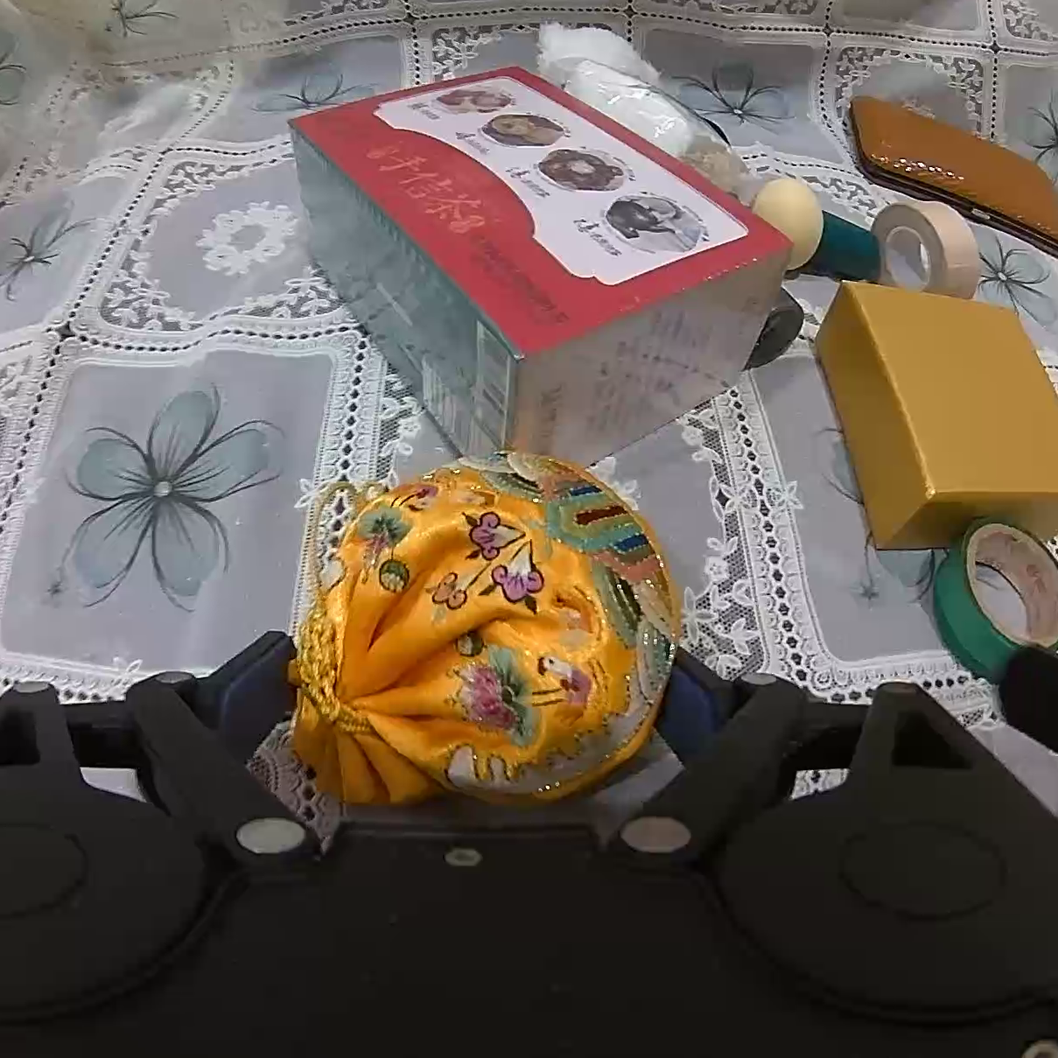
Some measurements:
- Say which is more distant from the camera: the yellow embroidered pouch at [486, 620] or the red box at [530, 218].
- My answer is the red box.
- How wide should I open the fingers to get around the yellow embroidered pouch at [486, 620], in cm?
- Just about 6.8 centimetres.
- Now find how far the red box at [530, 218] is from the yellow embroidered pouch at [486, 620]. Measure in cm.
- About 10.3 centimetres, straight-line.
